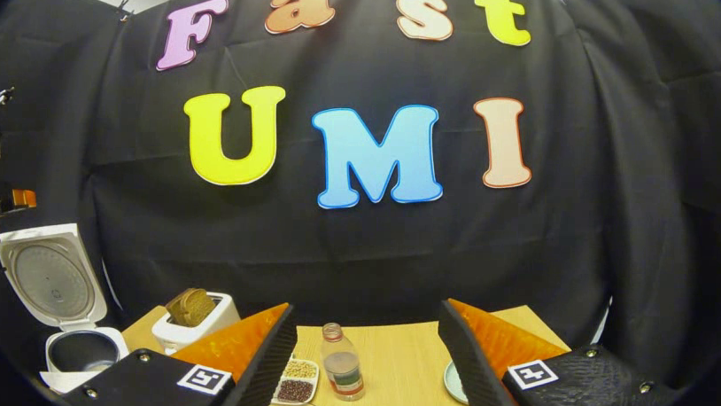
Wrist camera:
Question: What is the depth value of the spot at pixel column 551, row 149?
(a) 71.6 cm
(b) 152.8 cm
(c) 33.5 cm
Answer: a

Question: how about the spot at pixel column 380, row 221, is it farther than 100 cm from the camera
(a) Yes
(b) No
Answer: b

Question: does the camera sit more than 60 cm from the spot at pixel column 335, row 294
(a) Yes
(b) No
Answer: a

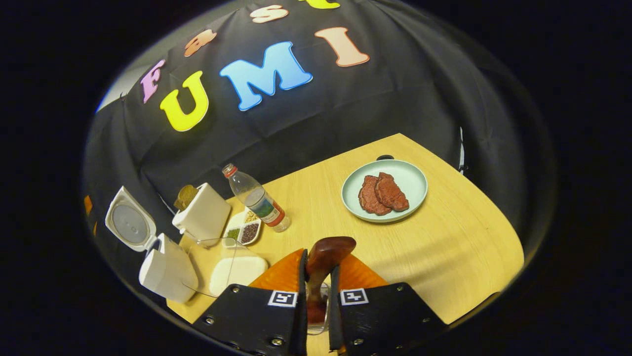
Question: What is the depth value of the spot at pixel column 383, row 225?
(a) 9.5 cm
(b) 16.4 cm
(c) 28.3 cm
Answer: c

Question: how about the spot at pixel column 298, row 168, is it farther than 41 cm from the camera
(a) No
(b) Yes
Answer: b

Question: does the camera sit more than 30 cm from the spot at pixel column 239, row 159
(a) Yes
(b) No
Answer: a

